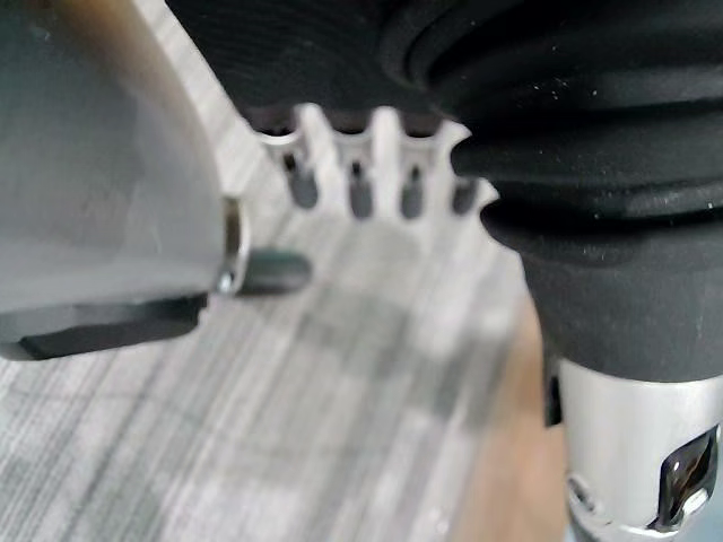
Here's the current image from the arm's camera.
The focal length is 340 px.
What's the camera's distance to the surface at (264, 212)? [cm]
46.3
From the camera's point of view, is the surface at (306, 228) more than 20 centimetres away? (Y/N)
Y
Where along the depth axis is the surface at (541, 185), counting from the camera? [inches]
2.5
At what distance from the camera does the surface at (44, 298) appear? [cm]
9.8
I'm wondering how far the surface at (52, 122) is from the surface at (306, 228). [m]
0.391
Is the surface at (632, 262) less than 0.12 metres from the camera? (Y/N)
Y
